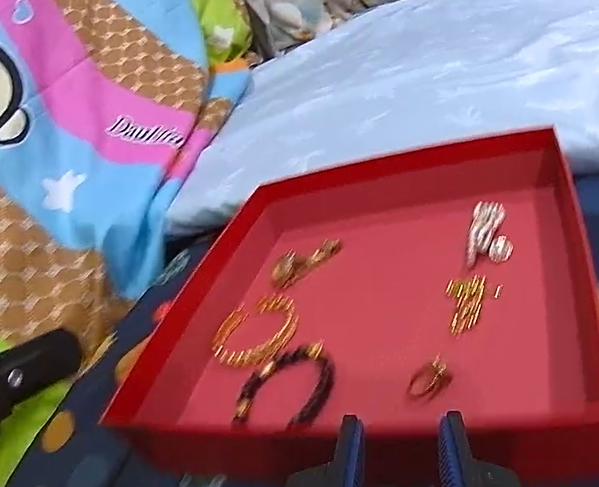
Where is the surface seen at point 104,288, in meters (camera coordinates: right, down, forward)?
(-0.190, 0.037, 0.443)

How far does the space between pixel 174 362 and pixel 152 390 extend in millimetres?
26

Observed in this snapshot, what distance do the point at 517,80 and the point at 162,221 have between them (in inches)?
15.29

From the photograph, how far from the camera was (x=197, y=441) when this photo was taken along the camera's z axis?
0.670 ft

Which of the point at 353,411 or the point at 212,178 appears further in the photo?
the point at 212,178

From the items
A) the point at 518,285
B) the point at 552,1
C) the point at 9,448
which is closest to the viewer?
the point at 518,285

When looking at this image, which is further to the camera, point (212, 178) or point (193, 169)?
point (193, 169)

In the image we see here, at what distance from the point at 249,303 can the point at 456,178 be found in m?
0.18

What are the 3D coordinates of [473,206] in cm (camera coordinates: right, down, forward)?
(12.6, -2.9, 33.9)

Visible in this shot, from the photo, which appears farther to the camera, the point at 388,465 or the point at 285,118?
the point at 285,118

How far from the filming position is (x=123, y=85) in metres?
0.65

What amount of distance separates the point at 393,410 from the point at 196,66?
2.136 feet

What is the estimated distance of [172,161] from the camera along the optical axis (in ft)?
1.87

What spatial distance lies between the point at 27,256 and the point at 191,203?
18.3 cm

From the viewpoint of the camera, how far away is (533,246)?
0.908 ft

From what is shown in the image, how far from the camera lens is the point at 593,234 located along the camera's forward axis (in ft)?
0.87

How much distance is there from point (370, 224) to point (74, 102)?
468mm

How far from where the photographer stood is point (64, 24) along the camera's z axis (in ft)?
2.01

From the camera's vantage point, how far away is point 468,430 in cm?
14.2

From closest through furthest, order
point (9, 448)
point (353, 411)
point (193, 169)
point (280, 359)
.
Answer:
1. point (353, 411)
2. point (280, 359)
3. point (9, 448)
4. point (193, 169)

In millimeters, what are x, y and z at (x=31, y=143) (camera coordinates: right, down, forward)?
(-333, -130, 526)

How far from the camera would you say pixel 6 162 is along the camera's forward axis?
488 mm

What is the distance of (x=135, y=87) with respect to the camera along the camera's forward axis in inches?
25.92
